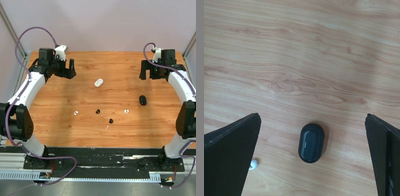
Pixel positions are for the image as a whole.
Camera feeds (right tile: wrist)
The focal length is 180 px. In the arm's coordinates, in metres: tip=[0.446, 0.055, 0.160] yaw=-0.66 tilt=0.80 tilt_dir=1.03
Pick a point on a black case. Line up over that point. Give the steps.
Black case: at (311, 143)
Spot straight below the gripper: (325, 100)
Gap right in the image: about -0.021 m
Gap up in the image: about -0.067 m
Image right, in the arm's axes = (cos(yaw), sin(yaw)) = (cos(-0.66), sin(-0.66)) = (0.790, -0.613)
Image up, in the arm's axes = (-sin(yaw), cos(yaw)) = (0.613, 0.790)
Move = gap right * image right + gap up * image up = -0.021 * (0.790, -0.613) + (-0.067) * (0.613, 0.790) = (-0.058, -0.040) m
New position = tip + move = (0.446, 0.055) + (-0.058, -0.040) = (0.388, 0.015) m
Length of the move = sqrt((-0.058)^2 + (-0.040)^2) = 0.070 m
Already lined up (within 0.02 m)? 0.070 >= 0.02, so no
